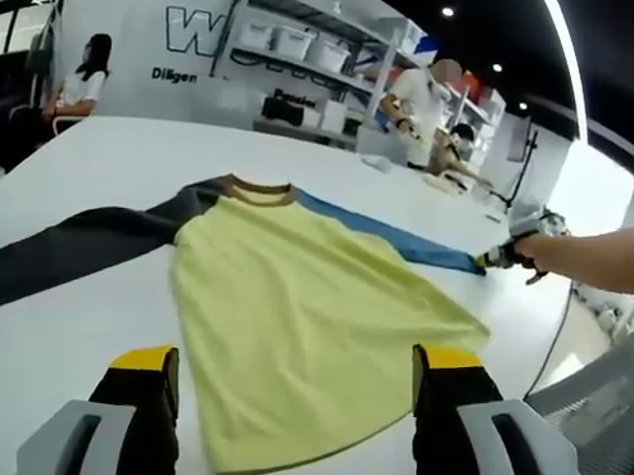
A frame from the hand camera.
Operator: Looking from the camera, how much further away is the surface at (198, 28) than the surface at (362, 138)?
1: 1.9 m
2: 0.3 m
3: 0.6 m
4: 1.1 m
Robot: 2
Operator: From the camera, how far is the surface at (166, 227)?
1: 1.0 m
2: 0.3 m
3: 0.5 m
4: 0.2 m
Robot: 2
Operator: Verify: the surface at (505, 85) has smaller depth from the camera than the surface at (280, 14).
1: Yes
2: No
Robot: 2
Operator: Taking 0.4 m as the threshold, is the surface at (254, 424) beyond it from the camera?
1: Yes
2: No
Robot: 2
